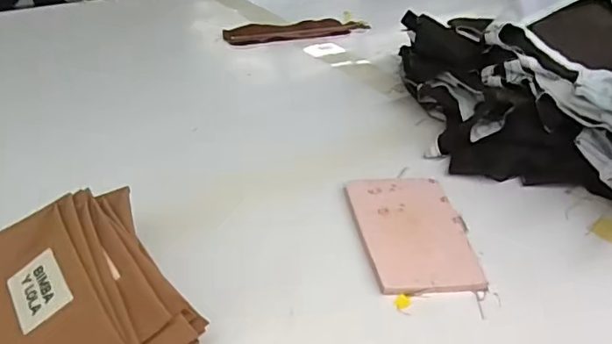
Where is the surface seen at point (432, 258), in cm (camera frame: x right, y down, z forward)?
(12.7, 8.6, 53.7)

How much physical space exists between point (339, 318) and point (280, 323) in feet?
0.175

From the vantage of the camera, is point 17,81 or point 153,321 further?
point 17,81

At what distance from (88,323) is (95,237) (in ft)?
0.253

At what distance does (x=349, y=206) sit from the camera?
1.990 ft

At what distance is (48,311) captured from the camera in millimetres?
394

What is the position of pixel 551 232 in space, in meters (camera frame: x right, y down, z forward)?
(0.274, 0.068, 0.600)

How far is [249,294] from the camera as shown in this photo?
0.491 metres

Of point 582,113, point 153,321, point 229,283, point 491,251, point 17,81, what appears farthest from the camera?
point 17,81

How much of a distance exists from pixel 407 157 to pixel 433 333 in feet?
1.028

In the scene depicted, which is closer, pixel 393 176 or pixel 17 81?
pixel 393 176

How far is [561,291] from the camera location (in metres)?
0.529

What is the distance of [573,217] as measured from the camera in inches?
24.58

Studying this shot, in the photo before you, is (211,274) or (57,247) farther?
(211,274)

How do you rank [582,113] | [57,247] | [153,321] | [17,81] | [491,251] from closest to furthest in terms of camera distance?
1. [153,321]
2. [57,247]
3. [491,251]
4. [582,113]
5. [17,81]

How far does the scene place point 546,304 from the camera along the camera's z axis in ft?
1.691

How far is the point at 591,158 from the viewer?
62.4 centimetres

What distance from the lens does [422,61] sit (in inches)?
33.05

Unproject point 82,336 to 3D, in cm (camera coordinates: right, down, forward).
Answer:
(-15.8, 11.6, 37.9)

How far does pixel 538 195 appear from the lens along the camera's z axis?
0.655 meters

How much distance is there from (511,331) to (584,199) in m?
0.249

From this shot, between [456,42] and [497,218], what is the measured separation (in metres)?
0.326

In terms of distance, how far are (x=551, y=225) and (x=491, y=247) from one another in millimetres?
95
